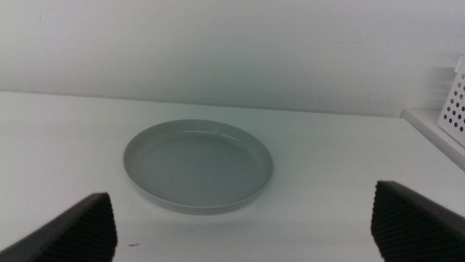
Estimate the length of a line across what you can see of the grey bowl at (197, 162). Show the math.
Real span ~ 18.7 cm
Edges: (123, 161), (272, 172)
Apparent span = sqrt((272 - 123)**2 + (172 - 161)**2) = 149 px
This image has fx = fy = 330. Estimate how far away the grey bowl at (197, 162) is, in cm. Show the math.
Distance from the camera = focal length * real span / apparent span = 330 * 18.7 / 149 = 41.4 cm
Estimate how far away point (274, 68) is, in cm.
62.1
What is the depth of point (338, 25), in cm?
58.7
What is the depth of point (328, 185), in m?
0.430
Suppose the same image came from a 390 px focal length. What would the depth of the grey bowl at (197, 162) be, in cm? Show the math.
Distance from the camera = focal length * real span / apparent span = 390 * 18.7 / 149 = 48.9 cm
